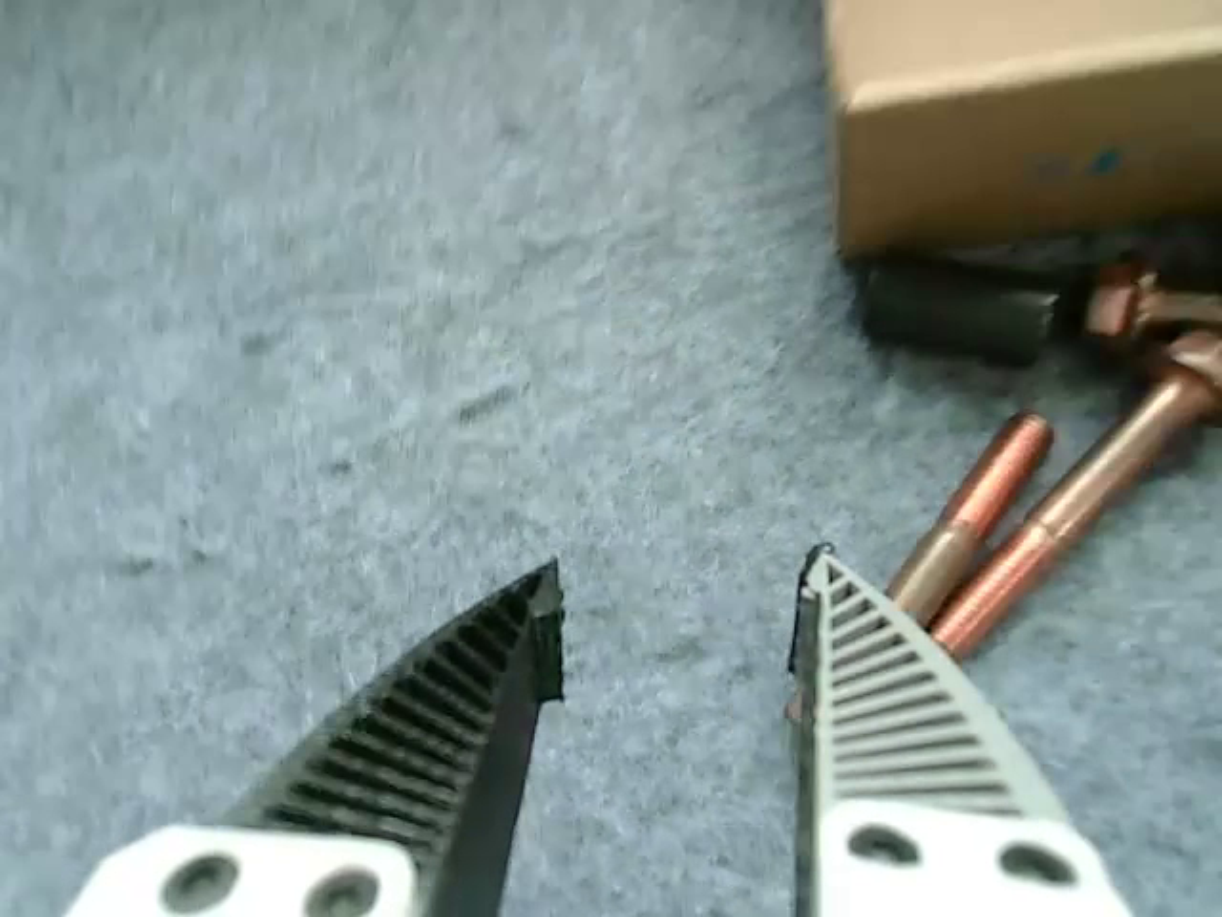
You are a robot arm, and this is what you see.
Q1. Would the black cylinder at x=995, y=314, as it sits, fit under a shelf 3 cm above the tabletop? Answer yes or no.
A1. yes

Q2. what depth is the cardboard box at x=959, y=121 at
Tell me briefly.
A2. Its depth is about 14.4 cm.

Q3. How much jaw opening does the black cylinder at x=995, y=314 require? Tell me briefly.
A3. roughly 1.7 cm

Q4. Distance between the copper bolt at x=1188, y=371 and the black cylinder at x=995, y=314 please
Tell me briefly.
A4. It comes to 3.4 cm.

